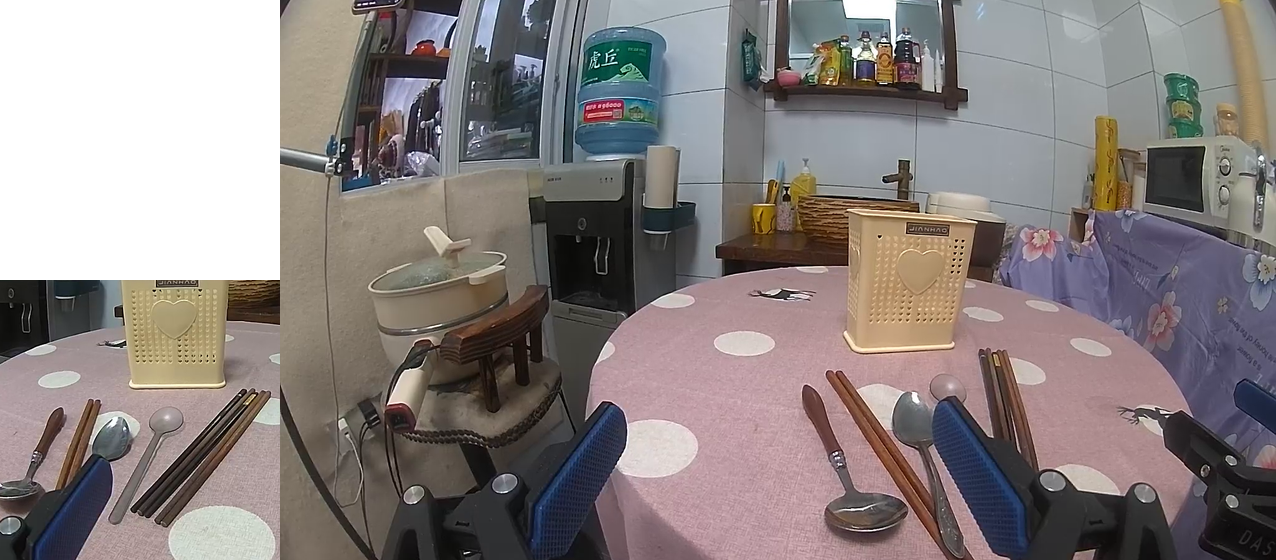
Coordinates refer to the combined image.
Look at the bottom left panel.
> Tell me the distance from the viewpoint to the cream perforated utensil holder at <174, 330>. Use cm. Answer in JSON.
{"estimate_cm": 40.6}
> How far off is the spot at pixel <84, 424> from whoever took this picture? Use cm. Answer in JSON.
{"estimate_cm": 36.6}
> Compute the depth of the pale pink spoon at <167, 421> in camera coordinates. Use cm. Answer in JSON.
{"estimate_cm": 34.2}
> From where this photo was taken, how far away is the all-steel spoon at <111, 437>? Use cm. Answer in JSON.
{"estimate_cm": 31.8}
